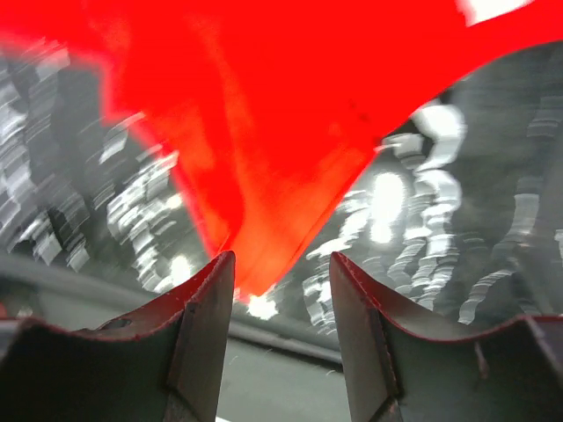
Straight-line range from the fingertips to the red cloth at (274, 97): 11 centimeters.
